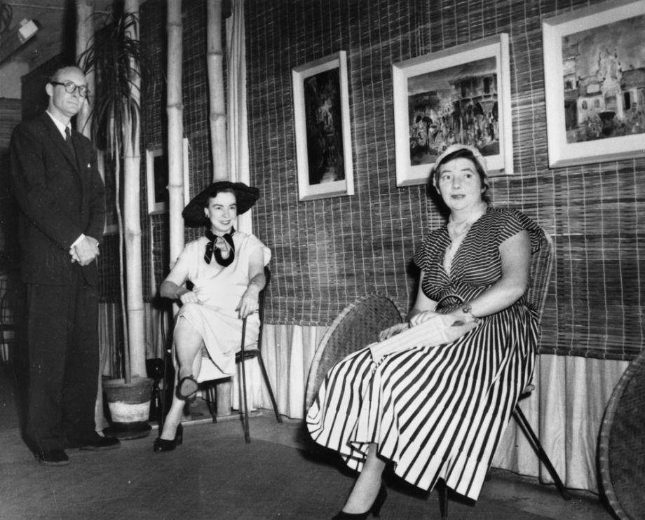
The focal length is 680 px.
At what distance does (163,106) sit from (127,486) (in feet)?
9.62

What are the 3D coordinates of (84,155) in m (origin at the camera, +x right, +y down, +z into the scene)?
(-1.22, -0.54, 3.49)

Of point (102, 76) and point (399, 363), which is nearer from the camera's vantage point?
point (399, 363)

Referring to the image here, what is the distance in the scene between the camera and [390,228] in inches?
132

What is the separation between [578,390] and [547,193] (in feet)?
2.56

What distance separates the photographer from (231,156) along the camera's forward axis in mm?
4160

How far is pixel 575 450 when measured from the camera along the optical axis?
2633mm

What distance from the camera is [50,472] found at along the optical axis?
308 cm

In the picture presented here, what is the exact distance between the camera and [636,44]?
2.39 meters

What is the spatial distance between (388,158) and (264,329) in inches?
55.3

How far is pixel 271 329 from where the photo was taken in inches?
161

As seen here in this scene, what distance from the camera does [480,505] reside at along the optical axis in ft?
8.30

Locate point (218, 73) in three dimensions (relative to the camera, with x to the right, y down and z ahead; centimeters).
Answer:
(-62, -111, 404)

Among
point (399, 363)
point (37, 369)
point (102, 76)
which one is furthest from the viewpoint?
point (102, 76)

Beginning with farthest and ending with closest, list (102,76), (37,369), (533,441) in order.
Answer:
(102,76) → (37,369) → (533,441)

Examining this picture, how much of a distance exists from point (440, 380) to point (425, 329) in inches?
7.2

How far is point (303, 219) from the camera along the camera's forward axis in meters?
3.85

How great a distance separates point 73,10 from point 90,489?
4354 millimetres

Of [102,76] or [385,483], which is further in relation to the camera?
[102,76]

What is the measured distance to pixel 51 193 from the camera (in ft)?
10.8

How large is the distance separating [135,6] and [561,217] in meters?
2.79

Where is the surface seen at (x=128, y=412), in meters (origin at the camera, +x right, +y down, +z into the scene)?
(-1.06, 0.84, 3.73)

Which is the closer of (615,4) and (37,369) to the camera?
(615,4)
